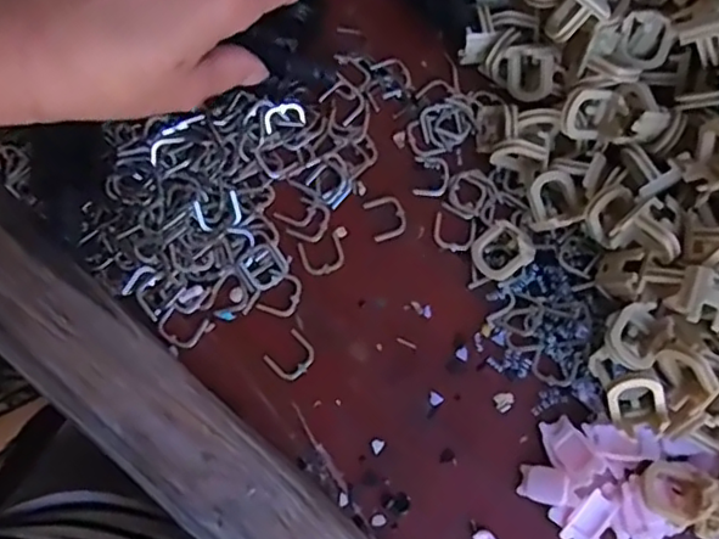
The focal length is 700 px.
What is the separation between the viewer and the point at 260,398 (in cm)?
29.8

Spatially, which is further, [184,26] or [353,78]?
[353,78]

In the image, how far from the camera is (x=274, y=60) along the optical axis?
31.7 centimetres

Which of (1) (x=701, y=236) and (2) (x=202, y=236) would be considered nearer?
(1) (x=701, y=236)

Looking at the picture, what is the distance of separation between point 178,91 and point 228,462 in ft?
0.470

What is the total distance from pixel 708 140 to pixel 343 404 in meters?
0.182

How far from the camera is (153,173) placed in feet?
1.025

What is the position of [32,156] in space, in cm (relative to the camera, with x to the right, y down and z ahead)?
(-14.6, -5.1, 31.7)

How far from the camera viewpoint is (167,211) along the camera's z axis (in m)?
0.310

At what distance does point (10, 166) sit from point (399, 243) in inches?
7.00

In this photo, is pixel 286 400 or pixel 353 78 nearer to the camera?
pixel 286 400

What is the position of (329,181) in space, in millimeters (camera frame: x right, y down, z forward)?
(-14, -40, 320)

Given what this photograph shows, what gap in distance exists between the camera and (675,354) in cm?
26.8

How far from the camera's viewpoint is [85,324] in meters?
0.291

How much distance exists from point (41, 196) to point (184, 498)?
0.477ft

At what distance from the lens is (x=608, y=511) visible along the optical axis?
27.5 centimetres

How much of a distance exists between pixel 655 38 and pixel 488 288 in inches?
5.02

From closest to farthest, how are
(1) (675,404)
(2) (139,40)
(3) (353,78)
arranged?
(2) (139,40) < (1) (675,404) < (3) (353,78)

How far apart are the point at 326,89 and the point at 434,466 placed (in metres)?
0.177

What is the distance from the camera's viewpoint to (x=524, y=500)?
11.26 inches

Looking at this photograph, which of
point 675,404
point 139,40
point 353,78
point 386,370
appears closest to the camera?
point 139,40

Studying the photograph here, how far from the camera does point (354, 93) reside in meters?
0.330

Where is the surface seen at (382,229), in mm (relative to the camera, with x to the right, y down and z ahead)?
(10, -18, 316)
